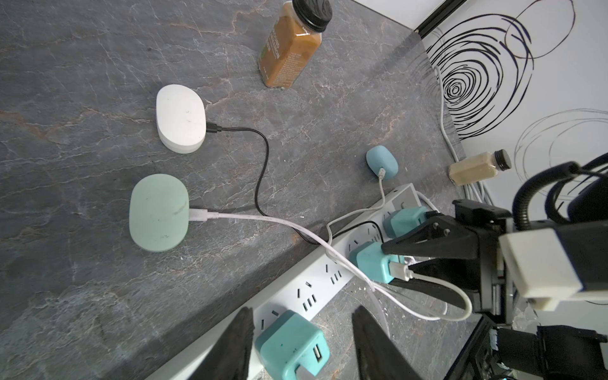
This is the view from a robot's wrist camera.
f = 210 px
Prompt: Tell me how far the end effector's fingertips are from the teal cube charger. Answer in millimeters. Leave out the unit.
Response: 169

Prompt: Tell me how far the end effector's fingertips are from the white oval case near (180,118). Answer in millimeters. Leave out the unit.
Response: 186

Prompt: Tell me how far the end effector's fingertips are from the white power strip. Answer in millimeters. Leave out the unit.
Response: 125

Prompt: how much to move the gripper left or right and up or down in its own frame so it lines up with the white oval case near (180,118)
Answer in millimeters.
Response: left: 110, then up: 56

